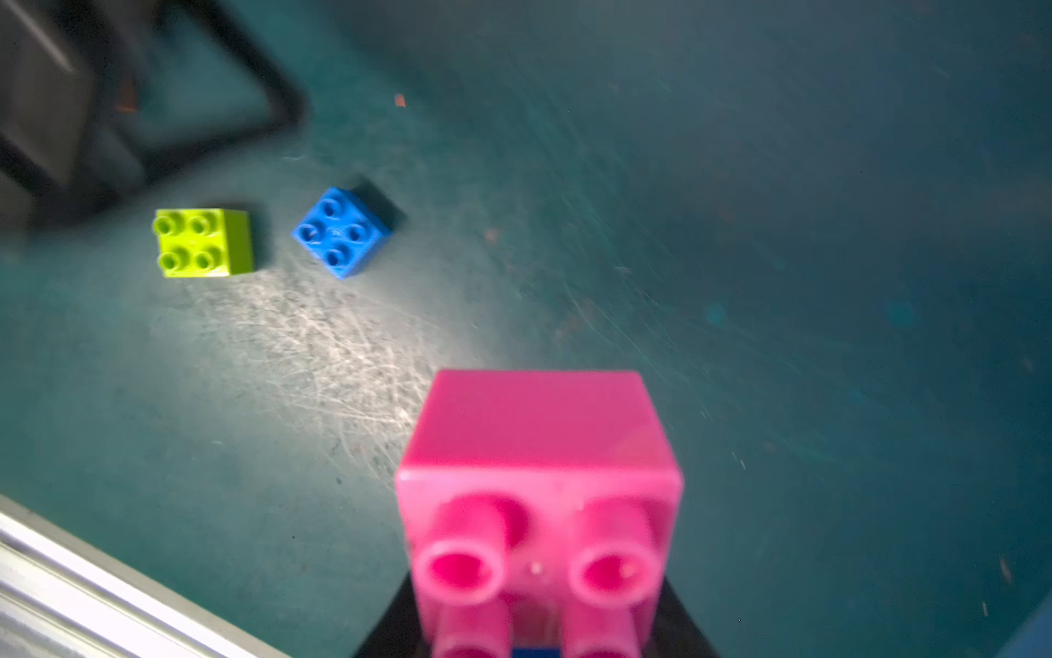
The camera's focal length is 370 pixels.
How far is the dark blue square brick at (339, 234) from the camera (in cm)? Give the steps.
Real size: about 3.6 cm
Opposite edges: (318, 258), (365, 207)
Size in pixels = sqrt((365 - 318)^2 + (258 - 207)^2) = 69 px
Depth = focal length * real size / size in pixels = 370 * 3.6 / 69 = 19.3 cm
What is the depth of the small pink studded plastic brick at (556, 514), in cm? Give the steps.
Real size: about 4.3 cm
Opposite edges: (401, 514), (676, 514)
Size in pixels = 676 - 401 = 275 px
Depth = focal length * real size / size in pixels = 370 * 4.3 / 275 = 5.8 cm
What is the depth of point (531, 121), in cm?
20.3
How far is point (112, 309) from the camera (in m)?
0.205
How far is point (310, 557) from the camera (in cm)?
23.4
